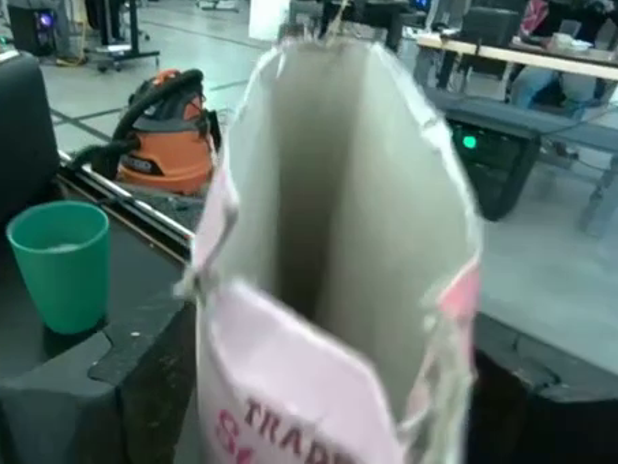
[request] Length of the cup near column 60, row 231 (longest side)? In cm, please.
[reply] Approx. 11.7 cm.
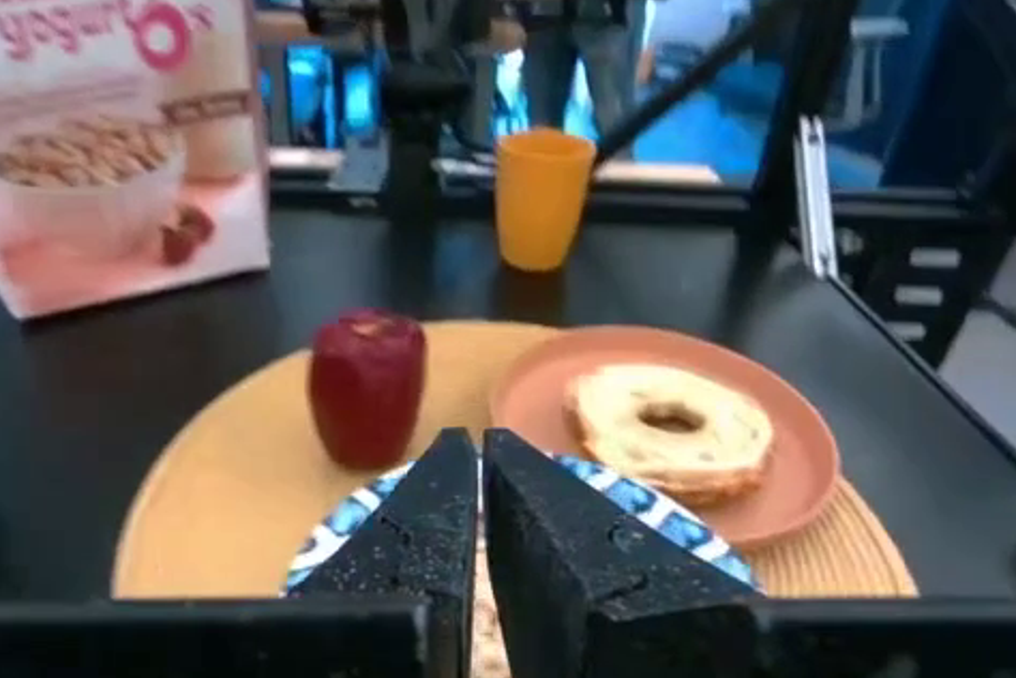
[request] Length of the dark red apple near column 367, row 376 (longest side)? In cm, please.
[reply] Approx. 8.4 cm.
